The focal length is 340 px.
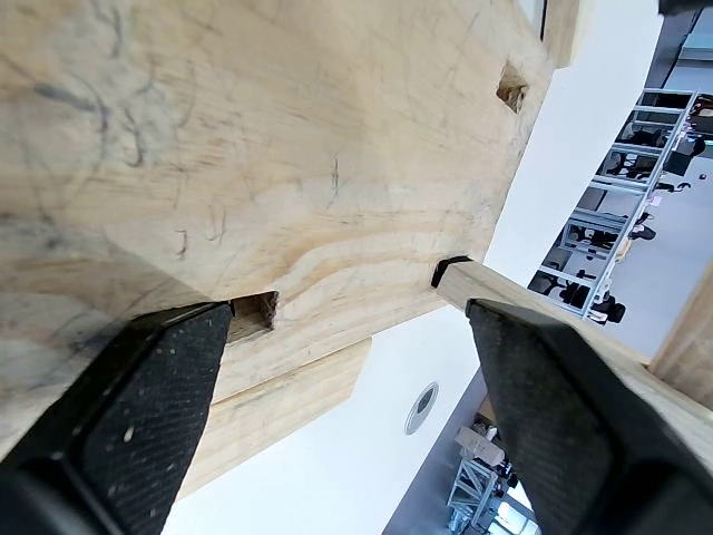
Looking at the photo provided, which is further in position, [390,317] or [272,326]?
[390,317]

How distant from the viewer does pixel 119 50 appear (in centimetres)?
6.0

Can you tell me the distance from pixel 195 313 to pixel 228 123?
4.3cm

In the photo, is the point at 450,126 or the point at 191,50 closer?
the point at 191,50

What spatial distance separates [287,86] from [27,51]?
46mm

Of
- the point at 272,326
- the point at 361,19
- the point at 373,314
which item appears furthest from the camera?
the point at 373,314

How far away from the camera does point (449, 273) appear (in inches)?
7.14

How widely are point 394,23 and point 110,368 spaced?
10.3cm

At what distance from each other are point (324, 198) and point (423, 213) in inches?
2.29

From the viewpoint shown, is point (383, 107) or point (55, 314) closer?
point (55, 314)

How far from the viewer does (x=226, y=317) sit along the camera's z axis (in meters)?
0.093

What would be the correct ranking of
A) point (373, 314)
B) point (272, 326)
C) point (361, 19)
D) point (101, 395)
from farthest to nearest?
point (373, 314) > point (272, 326) > point (361, 19) > point (101, 395)

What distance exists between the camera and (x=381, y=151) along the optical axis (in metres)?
0.107

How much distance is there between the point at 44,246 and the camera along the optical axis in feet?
0.207

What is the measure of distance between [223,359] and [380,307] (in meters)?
0.075

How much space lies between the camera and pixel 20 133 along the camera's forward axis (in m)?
0.056

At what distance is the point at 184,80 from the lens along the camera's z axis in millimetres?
67

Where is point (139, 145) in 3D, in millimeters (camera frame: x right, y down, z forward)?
(-42, -28, 67)

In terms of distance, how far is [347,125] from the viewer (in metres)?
0.094

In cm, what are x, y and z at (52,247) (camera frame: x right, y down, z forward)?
(-5.7, -0.8, 6.4)

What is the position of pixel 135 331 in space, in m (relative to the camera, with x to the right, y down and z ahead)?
(-0.044, 0.009, 0.069)

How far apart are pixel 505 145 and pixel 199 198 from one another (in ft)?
0.513

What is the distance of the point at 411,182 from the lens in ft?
0.415
